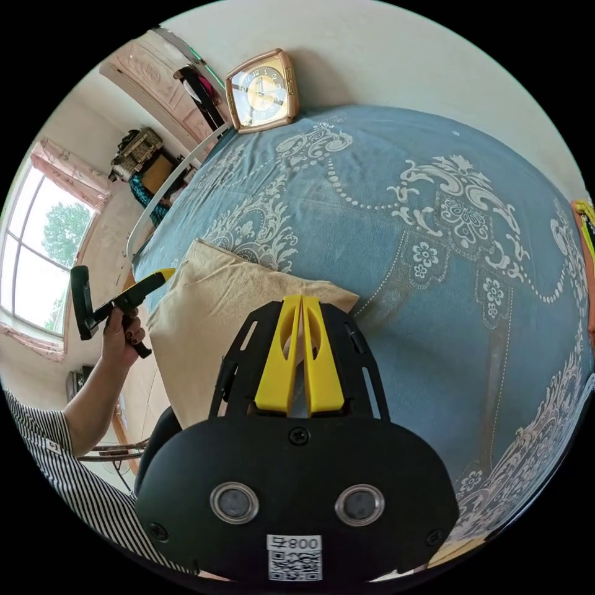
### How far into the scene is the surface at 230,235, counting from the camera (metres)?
Roughly 0.394 m from the viewpoint.

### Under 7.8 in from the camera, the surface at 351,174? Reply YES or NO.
NO

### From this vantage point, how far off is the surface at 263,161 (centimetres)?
The depth is 46.0 cm.

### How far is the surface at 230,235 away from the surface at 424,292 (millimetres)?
They're about 423 mm apart.

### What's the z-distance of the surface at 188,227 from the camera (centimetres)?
Roughly 50.9 cm.

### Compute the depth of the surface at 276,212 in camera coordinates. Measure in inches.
That's 14.0 in.

